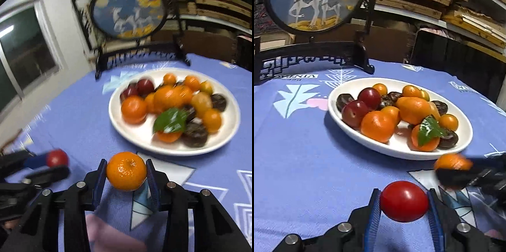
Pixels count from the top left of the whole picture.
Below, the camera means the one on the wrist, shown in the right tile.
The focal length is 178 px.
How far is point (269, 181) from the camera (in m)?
0.157
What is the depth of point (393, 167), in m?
0.229
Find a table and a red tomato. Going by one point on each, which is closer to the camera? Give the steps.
Table: at (262, 162), depth ~ 17.1 cm
Red tomato: at (403, 201), depth ~ 10.4 cm
Comparison: 10.4 < 17.1
Closer: red tomato
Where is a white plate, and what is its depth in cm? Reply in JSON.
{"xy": [461, 135], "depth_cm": 30.0}
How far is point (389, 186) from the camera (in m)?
0.113
